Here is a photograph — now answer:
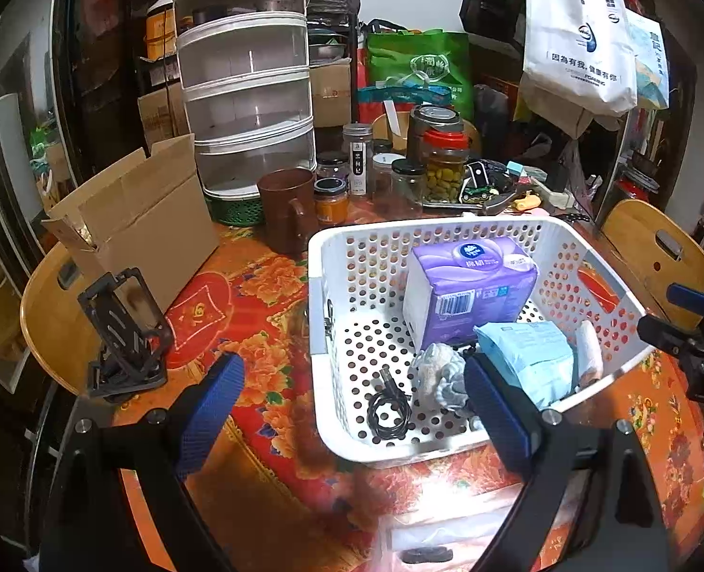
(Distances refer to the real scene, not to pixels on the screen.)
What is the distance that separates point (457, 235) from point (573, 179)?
0.71m

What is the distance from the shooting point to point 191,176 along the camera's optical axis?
0.37m

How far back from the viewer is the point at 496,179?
0.52 meters

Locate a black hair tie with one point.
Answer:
(388, 408)

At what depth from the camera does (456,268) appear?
0.25 meters

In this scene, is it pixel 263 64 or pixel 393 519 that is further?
pixel 263 64

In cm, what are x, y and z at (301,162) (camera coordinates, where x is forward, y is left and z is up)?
(50.1, 9.3, 22.6)

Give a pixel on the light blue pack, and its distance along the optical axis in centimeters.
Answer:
(528,358), 21.3 centimeters

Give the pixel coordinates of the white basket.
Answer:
(457, 448)

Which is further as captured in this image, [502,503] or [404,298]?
[404,298]

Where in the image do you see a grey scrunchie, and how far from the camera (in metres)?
(440,375), 0.230 metres

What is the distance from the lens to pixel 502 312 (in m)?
0.26

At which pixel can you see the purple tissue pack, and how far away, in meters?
[471,291], 0.241 meters

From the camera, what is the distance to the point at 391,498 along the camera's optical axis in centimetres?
20.5

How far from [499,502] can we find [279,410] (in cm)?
23.2

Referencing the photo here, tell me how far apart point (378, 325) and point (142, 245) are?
0.31 m

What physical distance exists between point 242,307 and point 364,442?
0.23 m

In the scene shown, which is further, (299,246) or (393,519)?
(299,246)

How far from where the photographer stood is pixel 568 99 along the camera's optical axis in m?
0.45

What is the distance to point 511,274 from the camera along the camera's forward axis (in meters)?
0.24

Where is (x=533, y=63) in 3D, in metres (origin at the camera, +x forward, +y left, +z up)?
(0.424, -0.414, 0.502)

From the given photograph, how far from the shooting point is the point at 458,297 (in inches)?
9.52
